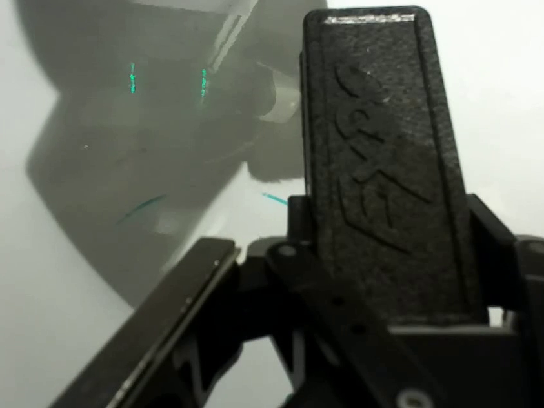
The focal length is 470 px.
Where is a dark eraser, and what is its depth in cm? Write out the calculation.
Location: (385, 186)
Endpoints: (306, 182), (456, 156)
Apparent span = √((456 − 306)² + (182 − 156)²) = 152 px
True span ≈ 4.8 cm
Distance from the camera = focal length × true span / apparent span = 470 × 4.8 / 152 = 14.8 cm
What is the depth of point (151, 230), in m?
0.262
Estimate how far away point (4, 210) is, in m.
0.251
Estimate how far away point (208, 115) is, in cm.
28.3
